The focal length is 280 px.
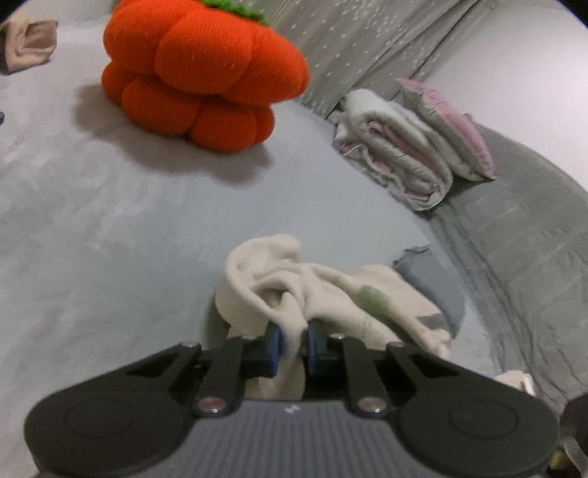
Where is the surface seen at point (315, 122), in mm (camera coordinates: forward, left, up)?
(1117, -99, 608)

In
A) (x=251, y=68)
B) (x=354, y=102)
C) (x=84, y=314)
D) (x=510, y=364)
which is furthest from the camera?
(x=354, y=102)

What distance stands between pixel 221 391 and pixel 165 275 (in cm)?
19.0

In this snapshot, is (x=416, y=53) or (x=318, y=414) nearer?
(x=318, y=414)

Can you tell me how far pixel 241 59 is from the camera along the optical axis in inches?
10.79

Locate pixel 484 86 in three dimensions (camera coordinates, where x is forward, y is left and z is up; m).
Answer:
(1.277, -1.338, 1.205)

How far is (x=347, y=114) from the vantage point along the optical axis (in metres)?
1.017

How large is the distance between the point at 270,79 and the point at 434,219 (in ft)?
3.186

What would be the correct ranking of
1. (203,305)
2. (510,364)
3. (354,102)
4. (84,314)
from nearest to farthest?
(84,314) → (203,305) → (510,364) → (354,102)

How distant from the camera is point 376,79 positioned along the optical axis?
1.911 metres

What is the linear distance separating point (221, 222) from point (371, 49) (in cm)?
230.0

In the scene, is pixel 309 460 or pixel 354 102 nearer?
pixel 309 460

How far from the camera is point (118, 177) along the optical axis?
0.263 meters

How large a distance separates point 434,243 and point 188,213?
2.888 feet

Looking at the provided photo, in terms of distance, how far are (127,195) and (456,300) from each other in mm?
622

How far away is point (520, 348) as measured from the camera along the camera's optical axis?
1.841ft

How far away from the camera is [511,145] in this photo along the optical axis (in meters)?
0.906

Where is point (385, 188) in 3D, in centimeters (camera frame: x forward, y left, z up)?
(101.1, -36.1, 27.9)

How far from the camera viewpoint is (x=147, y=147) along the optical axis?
32.8 centimetres

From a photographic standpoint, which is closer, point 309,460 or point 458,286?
point 309,460

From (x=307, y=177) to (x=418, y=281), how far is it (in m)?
0.326

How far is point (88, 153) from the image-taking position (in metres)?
0.252

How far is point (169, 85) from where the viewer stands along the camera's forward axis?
0.948ft
